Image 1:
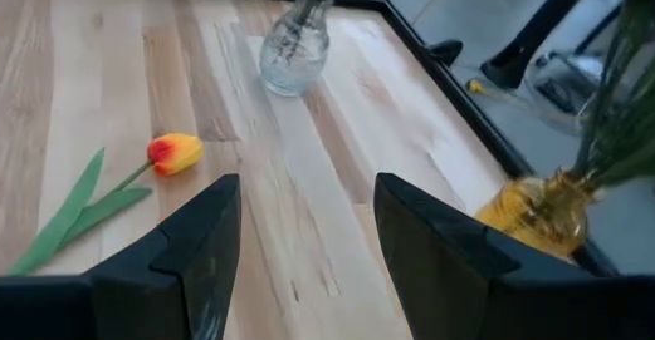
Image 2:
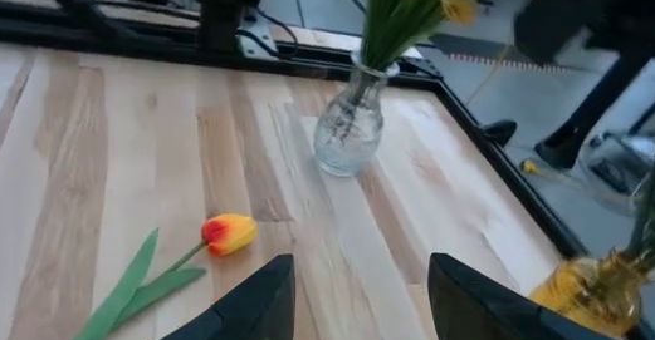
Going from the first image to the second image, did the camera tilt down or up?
up

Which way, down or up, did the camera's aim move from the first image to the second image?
up

